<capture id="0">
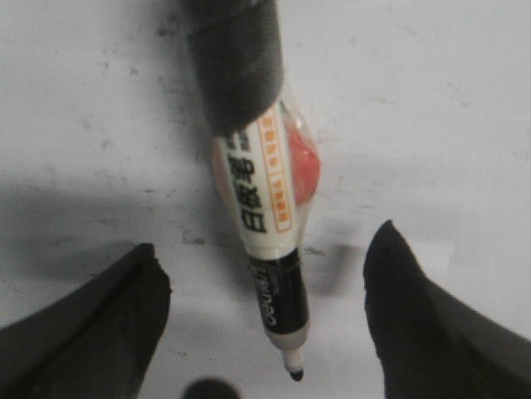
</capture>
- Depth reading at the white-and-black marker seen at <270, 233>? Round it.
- roughly 10 cm
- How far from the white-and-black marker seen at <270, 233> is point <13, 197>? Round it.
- roughly 9 cm
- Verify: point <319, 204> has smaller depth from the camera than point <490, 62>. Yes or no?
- no
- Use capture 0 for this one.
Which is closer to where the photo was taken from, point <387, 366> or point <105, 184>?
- point <387, 366>
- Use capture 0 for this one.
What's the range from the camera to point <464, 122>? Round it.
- roughly 11 cm
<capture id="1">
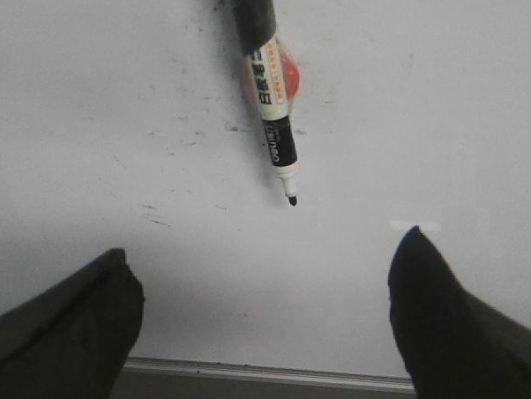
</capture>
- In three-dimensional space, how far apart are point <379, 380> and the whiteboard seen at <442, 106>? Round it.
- roughly 25 cm
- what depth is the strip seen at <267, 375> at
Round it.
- roughly 38 cm
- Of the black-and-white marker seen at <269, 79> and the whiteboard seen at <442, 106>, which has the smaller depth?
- the black-and-white marker
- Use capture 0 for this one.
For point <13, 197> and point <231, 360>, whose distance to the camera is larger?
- point <231, 360>
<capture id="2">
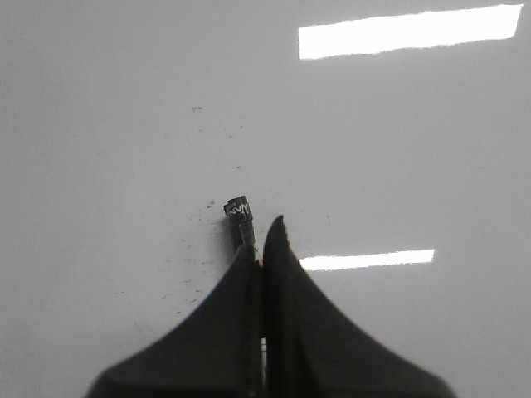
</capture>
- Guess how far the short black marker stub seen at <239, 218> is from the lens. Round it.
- roughly 32 cm
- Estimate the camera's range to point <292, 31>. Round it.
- roughly 39 cm
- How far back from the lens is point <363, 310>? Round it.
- roughly 33 cm
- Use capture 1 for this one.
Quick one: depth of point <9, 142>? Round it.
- roughly 26 cm
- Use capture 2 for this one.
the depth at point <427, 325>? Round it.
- roughly 33 cm
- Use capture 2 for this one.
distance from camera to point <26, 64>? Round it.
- roughly 39 cm
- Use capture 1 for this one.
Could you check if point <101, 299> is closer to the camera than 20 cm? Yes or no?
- yes
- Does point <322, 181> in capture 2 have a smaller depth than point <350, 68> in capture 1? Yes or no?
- no
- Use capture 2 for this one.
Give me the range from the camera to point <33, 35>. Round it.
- roughly 39 cm
